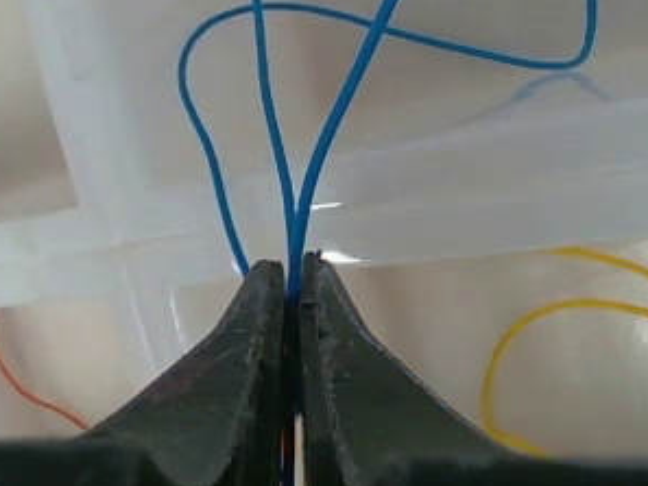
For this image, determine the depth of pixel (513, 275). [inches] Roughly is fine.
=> 9 in
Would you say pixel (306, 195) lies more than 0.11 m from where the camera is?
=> yes
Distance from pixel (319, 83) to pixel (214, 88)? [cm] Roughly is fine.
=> 5 cm
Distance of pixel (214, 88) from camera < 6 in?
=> no
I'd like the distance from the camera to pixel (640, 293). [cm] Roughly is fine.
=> 21 cm
